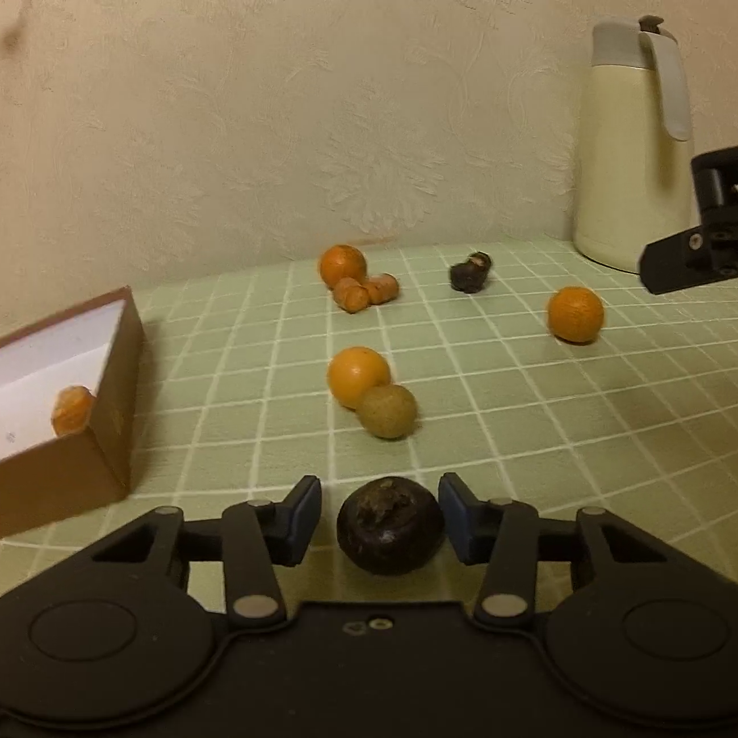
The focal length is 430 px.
To centre the cloth located at (x=562, y=431), which direction would be productive to pan, right or left? Format: JSON
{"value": "right"}
If someone blew on the box located at (x=107, y=397) from the side facing the middle of the photo, which way would it drift in the image, right or left? Format: JSON
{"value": "left"}
